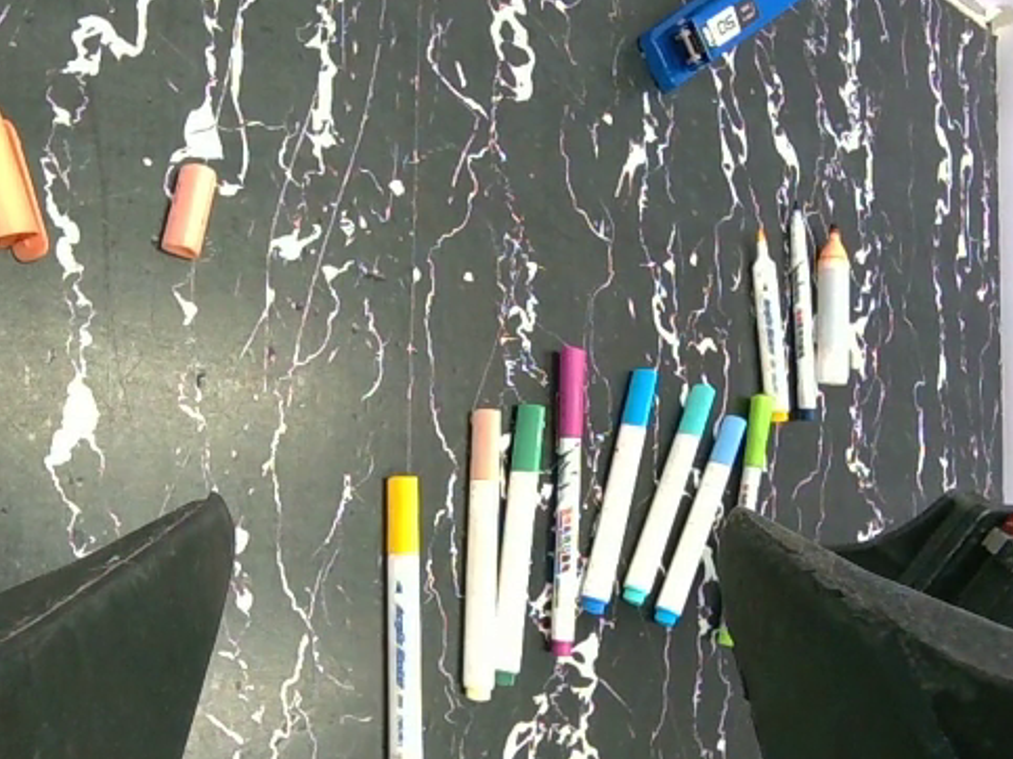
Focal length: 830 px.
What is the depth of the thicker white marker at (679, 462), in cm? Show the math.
Actual size ≈ 12.1 cm
Endpoints: (633, 602), (705, 385)
Size in pixels = √((705 - 633)² + (602 - 385)²) = 229 px
Depth = focal length · actual size / size in pixels = 830 · 12.1 / 229 = 43.9 cm
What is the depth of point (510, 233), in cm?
37.2
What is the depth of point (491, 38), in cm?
36.9
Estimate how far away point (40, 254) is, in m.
0.25
